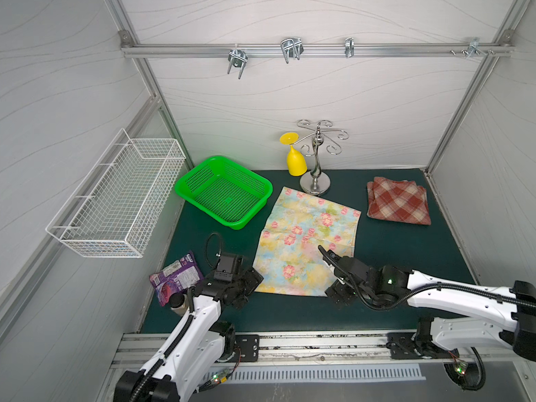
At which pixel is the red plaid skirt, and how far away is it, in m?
(401, 201), 1.089 m
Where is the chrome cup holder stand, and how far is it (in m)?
(316, 181), 1.169 m
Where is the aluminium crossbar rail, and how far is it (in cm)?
(127, 49), 78.0 cm
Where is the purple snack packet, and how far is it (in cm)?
(171, 279), 86.1 cm
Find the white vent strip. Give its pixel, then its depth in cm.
(238, 373), 71.3 cm
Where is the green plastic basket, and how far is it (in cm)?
(228, 191), 114.7 cm
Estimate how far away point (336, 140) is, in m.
0.95
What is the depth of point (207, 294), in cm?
58.0
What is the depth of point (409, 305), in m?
0.54
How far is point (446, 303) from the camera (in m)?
0.48
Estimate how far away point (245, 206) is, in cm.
109.5
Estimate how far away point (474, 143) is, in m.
0.97
